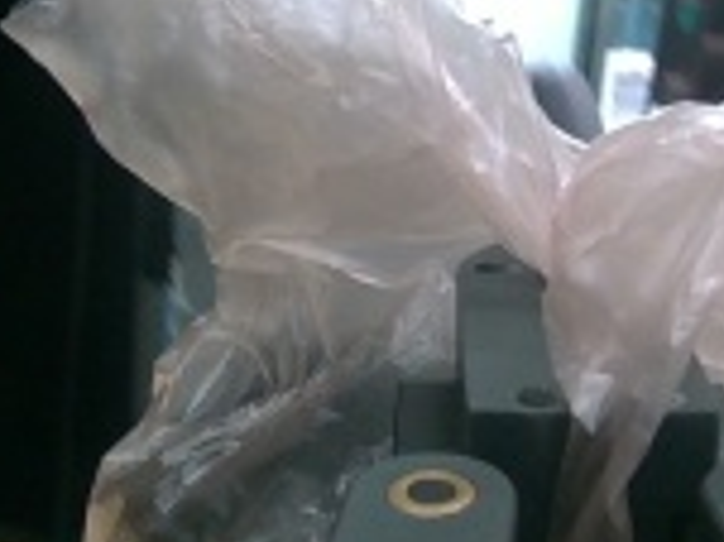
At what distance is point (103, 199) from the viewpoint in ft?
4.673

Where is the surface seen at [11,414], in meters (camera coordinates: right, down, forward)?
(-0.474, 0.197, 1.480)

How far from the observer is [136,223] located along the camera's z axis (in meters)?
1.483

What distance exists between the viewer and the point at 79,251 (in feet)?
4.584

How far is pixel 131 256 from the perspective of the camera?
1490 mm

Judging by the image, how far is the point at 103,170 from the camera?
1406mm

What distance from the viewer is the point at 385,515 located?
2.68 inches

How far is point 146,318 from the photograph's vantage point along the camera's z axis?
1545mm

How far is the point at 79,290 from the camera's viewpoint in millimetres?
1411

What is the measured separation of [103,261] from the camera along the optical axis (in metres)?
1.445
